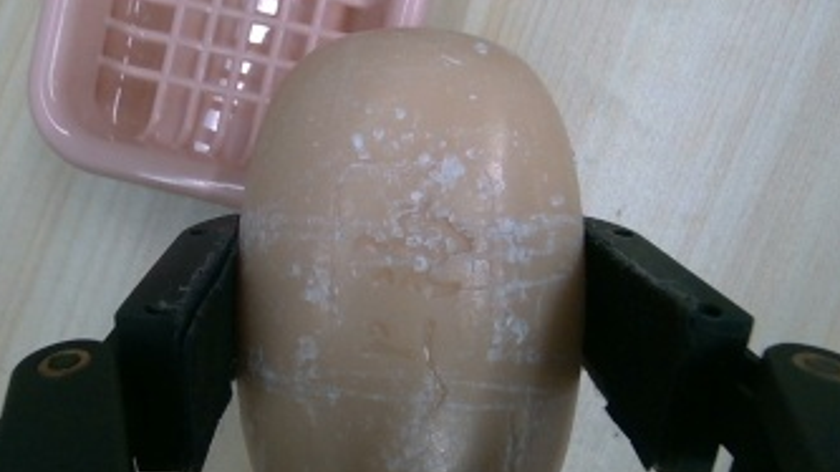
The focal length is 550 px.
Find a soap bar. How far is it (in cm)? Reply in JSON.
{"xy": [409, 324], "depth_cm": 7.4}
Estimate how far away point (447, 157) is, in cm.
7.6
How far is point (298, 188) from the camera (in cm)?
7.9
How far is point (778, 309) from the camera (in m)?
0.148
